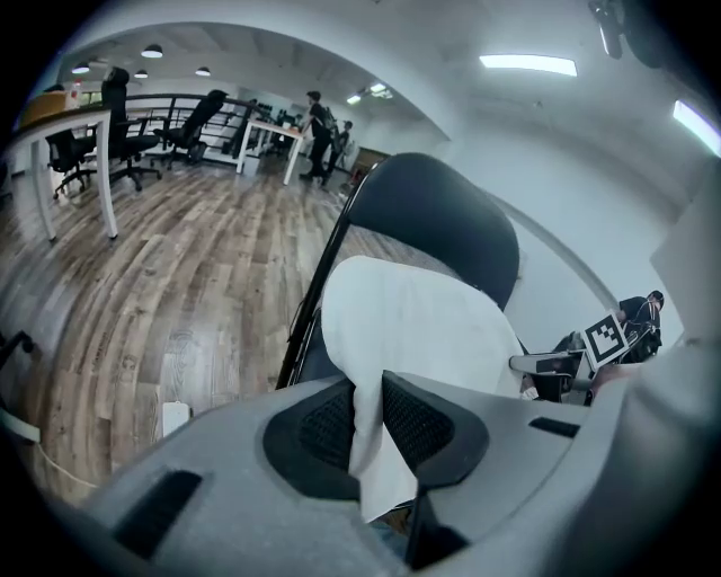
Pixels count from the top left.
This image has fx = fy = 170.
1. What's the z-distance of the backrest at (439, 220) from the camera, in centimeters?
25.0 cm, roughly.
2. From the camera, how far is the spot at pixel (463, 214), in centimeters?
That's 25.2 cm.
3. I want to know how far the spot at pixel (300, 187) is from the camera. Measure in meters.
1.849 m, roughly.
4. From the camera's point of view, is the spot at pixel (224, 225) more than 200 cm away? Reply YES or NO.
NO.
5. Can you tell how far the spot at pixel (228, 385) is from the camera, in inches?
I'd estimate 16.1 in.
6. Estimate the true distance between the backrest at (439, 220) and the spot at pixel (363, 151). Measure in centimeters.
It comes to 488.1 cm.
